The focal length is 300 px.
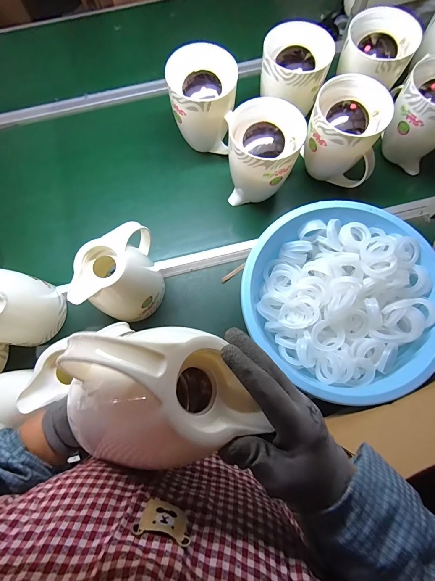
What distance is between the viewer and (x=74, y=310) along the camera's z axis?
2.258ft

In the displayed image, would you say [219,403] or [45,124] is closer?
[219,403]

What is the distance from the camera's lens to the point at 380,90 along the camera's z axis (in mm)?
604

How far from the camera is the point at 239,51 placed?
94.5 cm

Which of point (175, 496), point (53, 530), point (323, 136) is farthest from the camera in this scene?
point (323, 136)

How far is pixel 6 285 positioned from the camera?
53.1 cm

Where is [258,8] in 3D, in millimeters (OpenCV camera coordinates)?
(130, -897, 945)

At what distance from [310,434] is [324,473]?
37 mm

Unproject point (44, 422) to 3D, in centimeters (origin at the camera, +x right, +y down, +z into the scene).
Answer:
(-21.7, 16.5, 37.2)

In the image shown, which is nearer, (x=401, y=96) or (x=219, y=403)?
(x=219, y=403)

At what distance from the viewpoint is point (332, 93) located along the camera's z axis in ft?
2.034

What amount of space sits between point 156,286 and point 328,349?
35.5cm

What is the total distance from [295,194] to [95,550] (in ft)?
2.620

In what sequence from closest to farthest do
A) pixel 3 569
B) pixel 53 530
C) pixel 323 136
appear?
pixel 3 569
pixel 53 530
pixel 323 136

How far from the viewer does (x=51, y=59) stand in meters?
0.899

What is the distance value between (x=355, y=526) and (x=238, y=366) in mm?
157

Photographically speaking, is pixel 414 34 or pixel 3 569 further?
pixel 414 34

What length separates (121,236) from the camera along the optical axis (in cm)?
51.9

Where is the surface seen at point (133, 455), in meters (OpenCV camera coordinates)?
(-0.081, 0.160, 0.286)

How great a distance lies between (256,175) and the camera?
676 millimetres

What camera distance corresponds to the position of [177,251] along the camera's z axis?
719 mm

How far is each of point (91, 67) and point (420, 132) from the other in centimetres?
96.4

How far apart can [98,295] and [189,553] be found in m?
0.382
